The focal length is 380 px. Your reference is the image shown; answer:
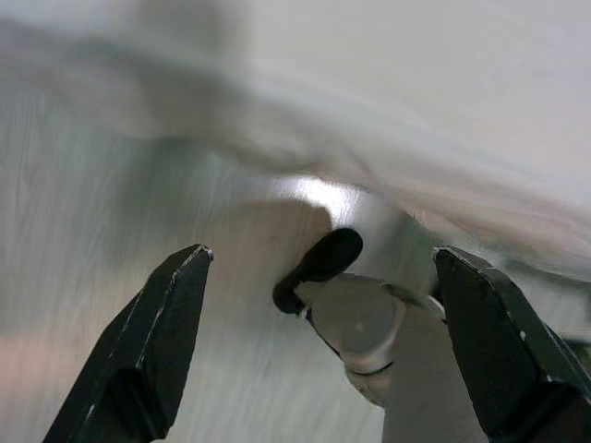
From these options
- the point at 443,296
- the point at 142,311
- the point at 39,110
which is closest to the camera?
the point at 142,311

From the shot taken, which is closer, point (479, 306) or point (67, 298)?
point (479, 306)

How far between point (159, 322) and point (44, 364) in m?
0.78

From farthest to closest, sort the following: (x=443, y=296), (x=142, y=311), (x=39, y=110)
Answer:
(x=39, y=110)
(x=443, y=296)
(x=142, y=311)

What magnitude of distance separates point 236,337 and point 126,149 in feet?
1.25

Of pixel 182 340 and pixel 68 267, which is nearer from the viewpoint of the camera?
pixel 182 340

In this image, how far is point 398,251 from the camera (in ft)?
2.19

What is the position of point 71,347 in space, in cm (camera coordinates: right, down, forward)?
(-40.7, 23.4, 67.8)

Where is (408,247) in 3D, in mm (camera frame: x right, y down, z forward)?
(197, 52, 666)

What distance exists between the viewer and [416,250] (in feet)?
2.18

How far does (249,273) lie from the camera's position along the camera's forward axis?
0.67 metres

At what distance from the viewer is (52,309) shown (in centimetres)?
67.1

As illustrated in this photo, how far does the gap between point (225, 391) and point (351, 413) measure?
0.24 metres

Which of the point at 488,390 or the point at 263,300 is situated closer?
the point at 488,390

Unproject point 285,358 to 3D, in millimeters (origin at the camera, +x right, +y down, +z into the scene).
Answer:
(-21, 261, 700)

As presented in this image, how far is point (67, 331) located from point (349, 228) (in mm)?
537

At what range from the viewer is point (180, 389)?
83 mm

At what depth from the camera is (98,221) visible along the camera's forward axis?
64.1cm

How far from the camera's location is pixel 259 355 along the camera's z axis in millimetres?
698

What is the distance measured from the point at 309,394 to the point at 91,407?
72.3cm

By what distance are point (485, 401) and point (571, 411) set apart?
0.02 meters

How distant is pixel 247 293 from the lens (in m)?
0.68

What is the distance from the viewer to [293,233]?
0.67m
